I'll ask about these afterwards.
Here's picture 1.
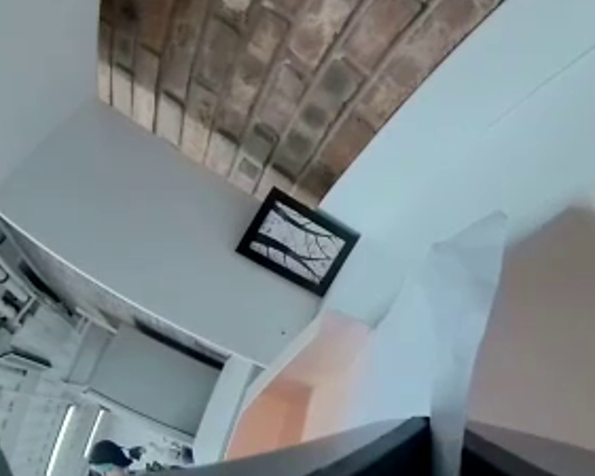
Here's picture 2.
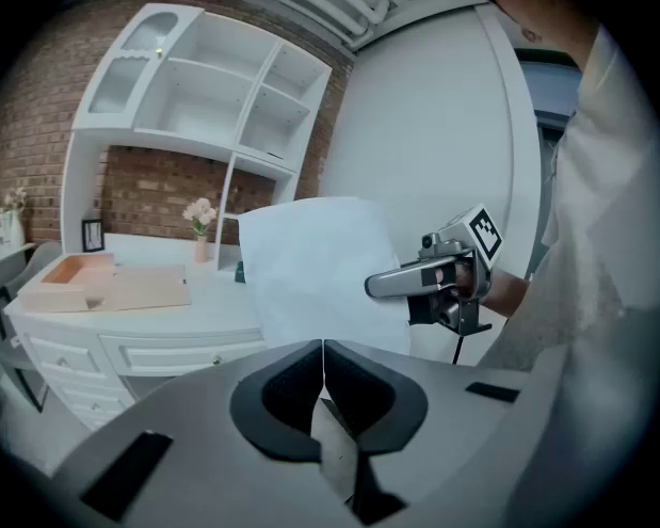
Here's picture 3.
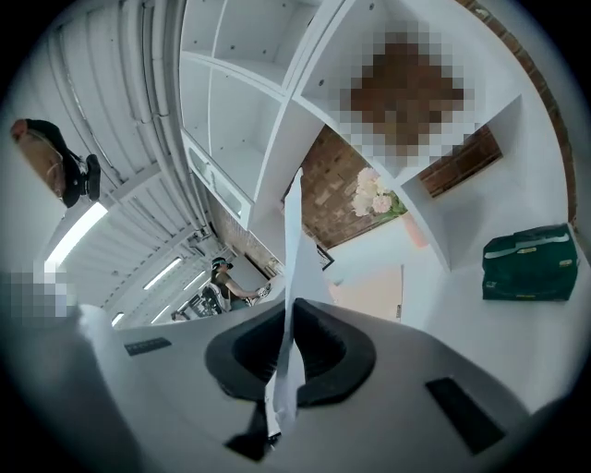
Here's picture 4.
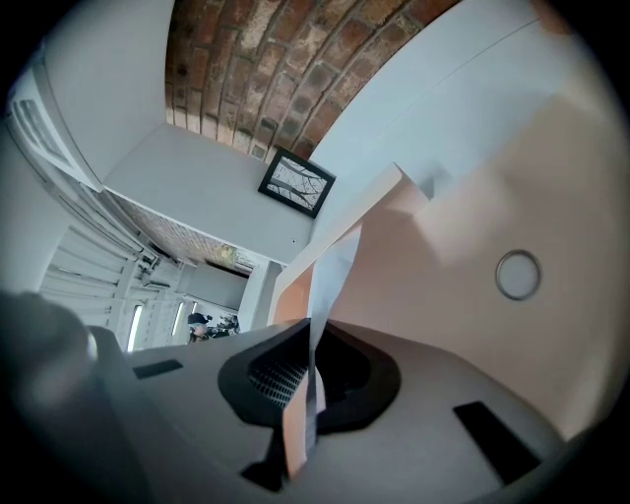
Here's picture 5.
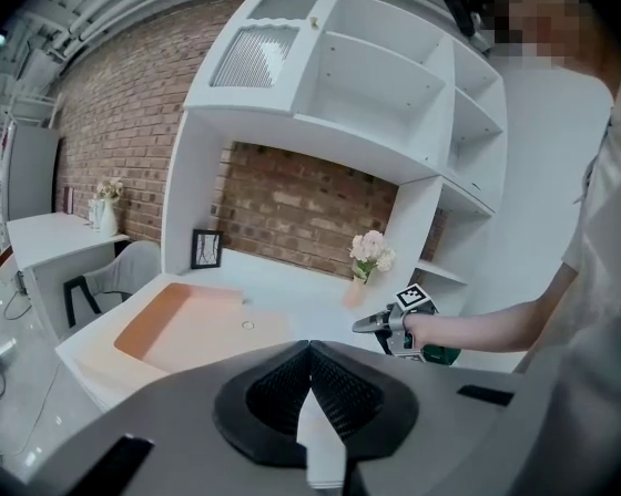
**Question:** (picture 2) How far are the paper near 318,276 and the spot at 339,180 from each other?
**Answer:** About 32.9 inches.

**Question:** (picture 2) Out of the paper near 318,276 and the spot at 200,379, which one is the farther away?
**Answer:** The paper near 318,276.

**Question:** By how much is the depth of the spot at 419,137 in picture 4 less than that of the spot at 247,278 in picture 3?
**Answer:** 98.7 inches.

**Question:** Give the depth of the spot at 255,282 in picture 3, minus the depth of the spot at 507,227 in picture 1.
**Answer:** 98.3 inches.

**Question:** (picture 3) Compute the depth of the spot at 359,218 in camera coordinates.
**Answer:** About 25.8 inches.

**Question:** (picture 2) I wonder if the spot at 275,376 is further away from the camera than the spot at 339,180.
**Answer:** No.

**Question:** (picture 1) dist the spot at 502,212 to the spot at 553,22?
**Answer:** About 7.2 inches.

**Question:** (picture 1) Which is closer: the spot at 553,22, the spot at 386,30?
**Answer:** The spot at 553,22.

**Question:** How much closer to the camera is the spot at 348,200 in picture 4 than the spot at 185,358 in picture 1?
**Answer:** 84.2 inches.

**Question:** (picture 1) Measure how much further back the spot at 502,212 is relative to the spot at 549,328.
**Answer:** About 3.2 inches.

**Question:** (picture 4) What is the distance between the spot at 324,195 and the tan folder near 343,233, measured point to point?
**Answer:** About 10.5 inches.

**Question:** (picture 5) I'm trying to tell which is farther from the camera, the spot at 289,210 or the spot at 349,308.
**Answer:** The spot at 289,210.

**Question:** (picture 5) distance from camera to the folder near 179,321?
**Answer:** About 12.1 inches.

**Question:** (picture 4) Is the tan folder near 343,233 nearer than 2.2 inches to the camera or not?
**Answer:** No.

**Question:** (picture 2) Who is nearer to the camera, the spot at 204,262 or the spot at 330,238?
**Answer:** The spot at 330,238.

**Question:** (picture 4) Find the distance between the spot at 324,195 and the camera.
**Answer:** About 14.1 inches.

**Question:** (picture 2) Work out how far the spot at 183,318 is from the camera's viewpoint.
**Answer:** About 12.8 inches.

